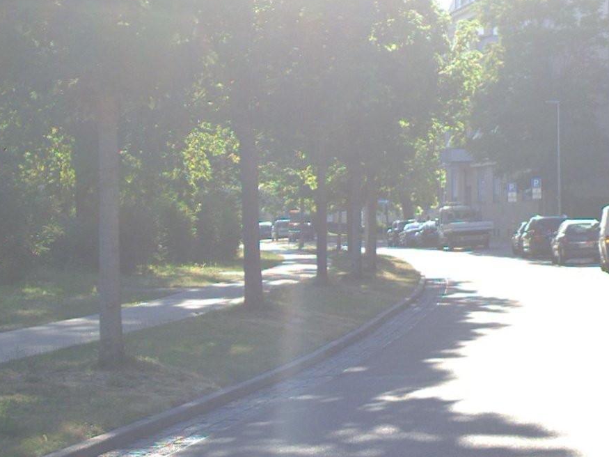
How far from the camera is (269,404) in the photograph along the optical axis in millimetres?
21558

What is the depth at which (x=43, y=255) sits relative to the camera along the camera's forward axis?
151 ft

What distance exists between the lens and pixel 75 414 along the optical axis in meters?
18.8

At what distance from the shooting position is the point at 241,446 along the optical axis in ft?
55.9

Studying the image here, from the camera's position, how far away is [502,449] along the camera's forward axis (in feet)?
51.6

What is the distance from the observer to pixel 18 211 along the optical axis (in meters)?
45.9

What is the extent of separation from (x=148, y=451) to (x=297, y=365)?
8.90 m

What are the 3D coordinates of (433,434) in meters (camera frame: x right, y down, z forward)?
(0.93, 1.47, 17.13)

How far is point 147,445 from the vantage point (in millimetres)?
17498

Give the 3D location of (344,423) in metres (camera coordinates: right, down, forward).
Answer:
(0.31, 1.51, 18.70)

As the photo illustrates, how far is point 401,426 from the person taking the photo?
706 inches

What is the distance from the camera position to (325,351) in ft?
92.3

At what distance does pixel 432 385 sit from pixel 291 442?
5947 millimetres

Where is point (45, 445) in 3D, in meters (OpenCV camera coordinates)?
(-1.76, 1.46, 16.24)

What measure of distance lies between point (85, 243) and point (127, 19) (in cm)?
3233
